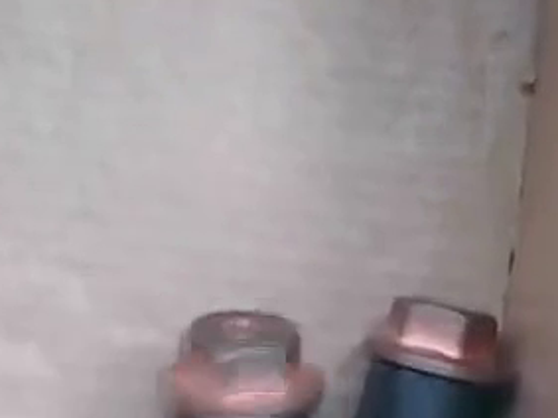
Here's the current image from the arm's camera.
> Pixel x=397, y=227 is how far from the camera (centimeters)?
about 14.9 cm
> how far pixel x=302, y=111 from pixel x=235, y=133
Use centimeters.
about 1.2 cm
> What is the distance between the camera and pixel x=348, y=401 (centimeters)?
about 14.9 cm
